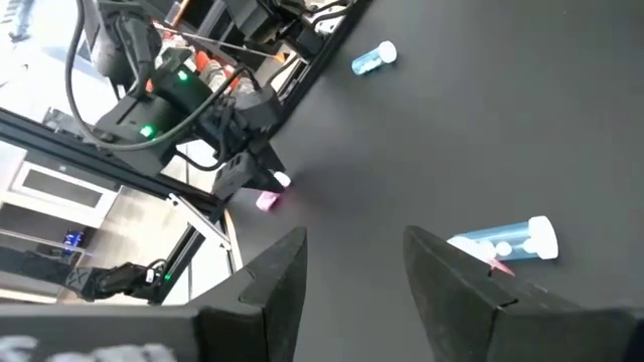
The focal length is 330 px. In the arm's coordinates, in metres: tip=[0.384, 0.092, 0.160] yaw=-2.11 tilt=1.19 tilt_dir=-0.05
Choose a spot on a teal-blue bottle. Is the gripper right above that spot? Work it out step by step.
Teal-blue bottle: pixel (505, 242)
Where the gripper would land: (544, 314)
Gap right in the picture ~ -0.002 m
Gap up in the picture ~ 0.044 m
Picture right, in the arm's axes = (cos(yaw), sin(yaw)) = (cos(-2.11), sin(-2.11)) = (-0.513, -0.858)
Picture up, in the arm's axes = (-sin(yaw), cos(yaw)) = (0.858, -0.513)
Move = gap right * picture right + gap up * picture up = -0.002 * (-0.513, -0.858) + 0.044 * (0.858, -0.513) = (0.039, -0.021) m
New position = tip + move = (0.384, 0.092) + (0.039, -0.021) = (0.423, 0.071) m
Length of the move = sqrt(0.039**2 + (-0.021)**2) = 0.044 m
Lined up (within 0.02 m)? 0.044 >= 0.02, so no
